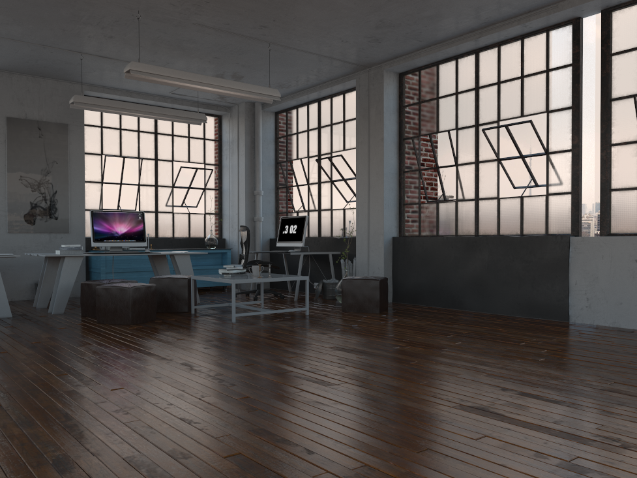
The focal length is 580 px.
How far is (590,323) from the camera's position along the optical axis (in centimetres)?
584

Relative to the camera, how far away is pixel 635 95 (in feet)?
18.0

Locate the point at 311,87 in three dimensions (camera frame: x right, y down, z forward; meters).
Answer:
(-0.11, -2.38, 9.11)

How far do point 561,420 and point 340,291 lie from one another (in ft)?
16.1

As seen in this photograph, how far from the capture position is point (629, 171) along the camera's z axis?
18.7 feet

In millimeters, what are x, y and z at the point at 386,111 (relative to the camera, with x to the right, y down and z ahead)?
(924, -1741, 7923)

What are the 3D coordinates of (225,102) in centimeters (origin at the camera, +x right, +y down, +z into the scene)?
(-162, -236, 1007)

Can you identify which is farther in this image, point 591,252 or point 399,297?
point 399,297

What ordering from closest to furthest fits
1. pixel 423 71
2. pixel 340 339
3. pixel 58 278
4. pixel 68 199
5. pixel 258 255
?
1. pixel 340 339
2. pixel 58 278
3. pixel 423 71
4. pixel 68 199
5. pixel 258 255

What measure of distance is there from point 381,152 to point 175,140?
4079mm

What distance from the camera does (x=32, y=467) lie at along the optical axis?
7.02 ft

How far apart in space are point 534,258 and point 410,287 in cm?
184

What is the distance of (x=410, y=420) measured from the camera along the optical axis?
272 centimetres

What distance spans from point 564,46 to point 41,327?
613 cm

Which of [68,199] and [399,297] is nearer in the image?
[399,297]

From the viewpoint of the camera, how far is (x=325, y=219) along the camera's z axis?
939cm

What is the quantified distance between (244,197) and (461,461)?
323 inches

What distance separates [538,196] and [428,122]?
6.29ft

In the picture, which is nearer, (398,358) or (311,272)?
(398,358)

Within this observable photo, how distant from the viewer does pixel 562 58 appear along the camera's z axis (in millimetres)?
6241

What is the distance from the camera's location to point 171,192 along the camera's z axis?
33.2 feet

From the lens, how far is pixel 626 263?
5.57 meters

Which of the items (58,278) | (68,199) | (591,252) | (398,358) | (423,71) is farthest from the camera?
(68,199)
